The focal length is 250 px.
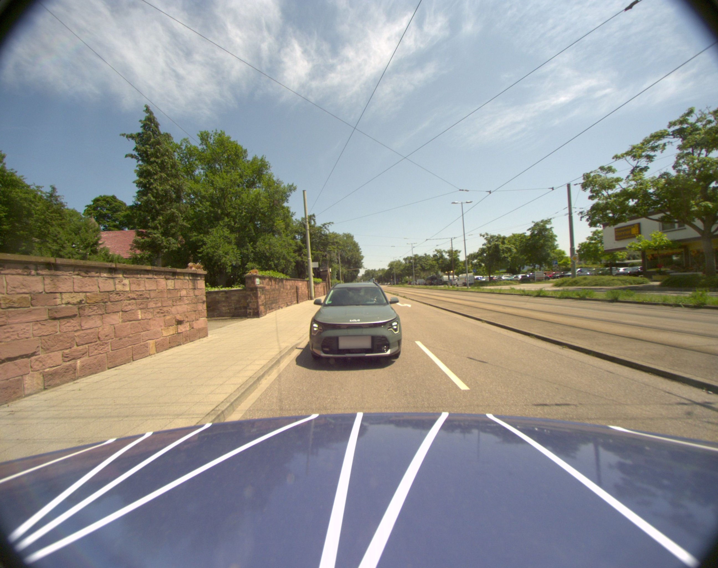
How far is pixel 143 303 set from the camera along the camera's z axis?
5.42 m

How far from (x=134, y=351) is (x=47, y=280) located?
1.96 meters

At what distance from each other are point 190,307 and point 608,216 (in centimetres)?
3053

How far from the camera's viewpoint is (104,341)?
178 inches

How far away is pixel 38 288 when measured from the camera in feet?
12.1

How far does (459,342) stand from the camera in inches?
268

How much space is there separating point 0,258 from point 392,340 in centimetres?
3812

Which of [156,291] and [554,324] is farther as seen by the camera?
[554,324]

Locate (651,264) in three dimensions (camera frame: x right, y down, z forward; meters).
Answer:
(31.14, -2.39, 26.98)

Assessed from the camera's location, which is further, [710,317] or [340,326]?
[710,317]

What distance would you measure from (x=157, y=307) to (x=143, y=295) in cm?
43

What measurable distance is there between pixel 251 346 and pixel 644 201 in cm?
2552

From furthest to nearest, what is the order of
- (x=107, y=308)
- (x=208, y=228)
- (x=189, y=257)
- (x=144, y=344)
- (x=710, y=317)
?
(x=189, y=257), (x=208, y=228), (x=710, y=317), (x=144, y=344), (x=107, y=308)

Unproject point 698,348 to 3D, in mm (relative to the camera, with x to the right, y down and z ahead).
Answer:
(6687, 1222, 4990)

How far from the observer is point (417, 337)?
7.57 m

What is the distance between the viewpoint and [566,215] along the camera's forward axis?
84.5 feet

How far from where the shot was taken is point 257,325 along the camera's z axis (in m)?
10.8

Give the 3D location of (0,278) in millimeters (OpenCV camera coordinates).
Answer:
(-4703, -103, 3299)

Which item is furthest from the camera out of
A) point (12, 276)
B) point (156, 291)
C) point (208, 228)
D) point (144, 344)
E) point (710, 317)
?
point (208, 228)

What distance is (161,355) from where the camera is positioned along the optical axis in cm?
580

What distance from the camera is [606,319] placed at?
8441 mm

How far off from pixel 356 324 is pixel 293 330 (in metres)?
5.22

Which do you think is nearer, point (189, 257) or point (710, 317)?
point (710, 317)
